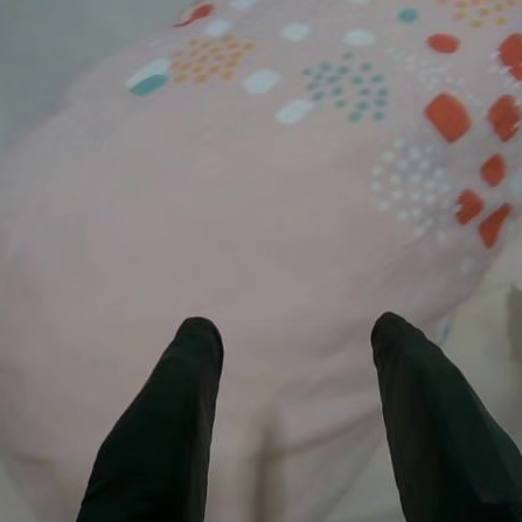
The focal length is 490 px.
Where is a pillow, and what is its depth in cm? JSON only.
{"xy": [285, 172], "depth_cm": 26.5}
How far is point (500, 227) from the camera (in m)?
0.314
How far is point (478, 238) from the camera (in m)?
0.297
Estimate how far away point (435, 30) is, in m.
0.311
